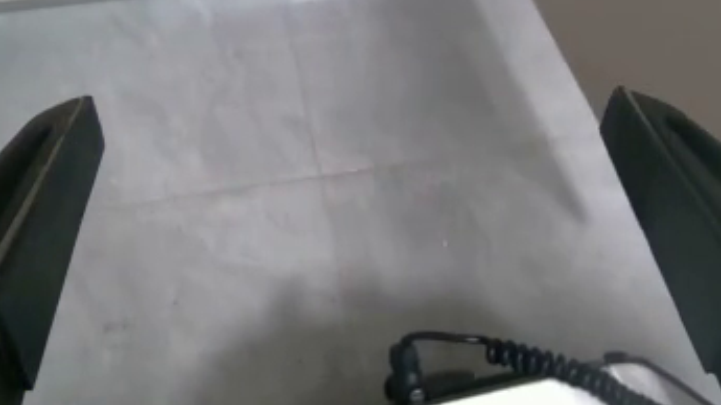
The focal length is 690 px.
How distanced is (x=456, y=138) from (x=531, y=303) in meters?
0.212

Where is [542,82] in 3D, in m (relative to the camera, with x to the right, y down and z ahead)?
(0.230, -0.155, 0.878)

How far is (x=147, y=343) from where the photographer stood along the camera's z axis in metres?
0.715

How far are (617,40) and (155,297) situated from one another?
21.01 inches

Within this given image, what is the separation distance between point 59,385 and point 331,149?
0.389 meters

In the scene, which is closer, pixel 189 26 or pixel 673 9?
pixel 673 9

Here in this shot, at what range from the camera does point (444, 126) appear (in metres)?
0.840

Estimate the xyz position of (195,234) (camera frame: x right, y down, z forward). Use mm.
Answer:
(-185, 36, 750)

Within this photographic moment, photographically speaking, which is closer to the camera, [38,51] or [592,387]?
[592,387]

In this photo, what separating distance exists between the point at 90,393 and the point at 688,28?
0.654 metres

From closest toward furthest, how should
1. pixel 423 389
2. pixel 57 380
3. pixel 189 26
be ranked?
pixel 423 389 < pixel 57 380 < pixel 189 26

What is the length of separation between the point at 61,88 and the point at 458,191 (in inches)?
18.83

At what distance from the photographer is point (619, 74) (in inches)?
25.77

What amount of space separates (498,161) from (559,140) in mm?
87

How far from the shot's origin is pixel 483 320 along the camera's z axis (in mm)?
798

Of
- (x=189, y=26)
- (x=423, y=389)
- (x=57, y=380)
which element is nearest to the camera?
(x=423, y=389)

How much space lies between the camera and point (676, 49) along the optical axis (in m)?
0.584

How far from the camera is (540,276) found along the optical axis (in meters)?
0.824

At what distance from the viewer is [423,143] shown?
2.722 feet

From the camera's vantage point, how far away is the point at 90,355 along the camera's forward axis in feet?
2.297

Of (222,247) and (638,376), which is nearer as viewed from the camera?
(638,376)

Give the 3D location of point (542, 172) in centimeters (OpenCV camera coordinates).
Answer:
(22.0, -3.9, 85.1)

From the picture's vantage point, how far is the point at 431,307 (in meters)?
0.788
